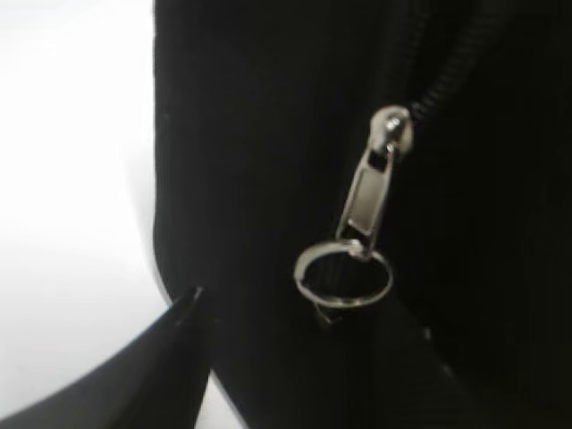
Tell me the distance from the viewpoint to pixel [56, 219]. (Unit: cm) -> 17.1 centimetres.
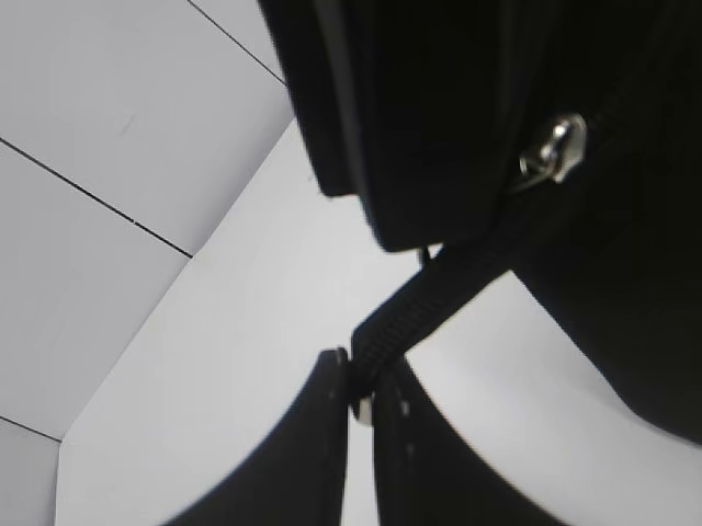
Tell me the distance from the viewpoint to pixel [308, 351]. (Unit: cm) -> 44.7 centimetres.
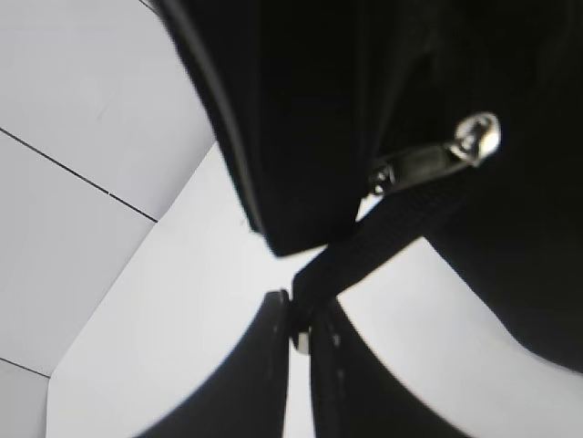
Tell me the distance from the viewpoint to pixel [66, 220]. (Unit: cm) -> 72.5 centimetres.
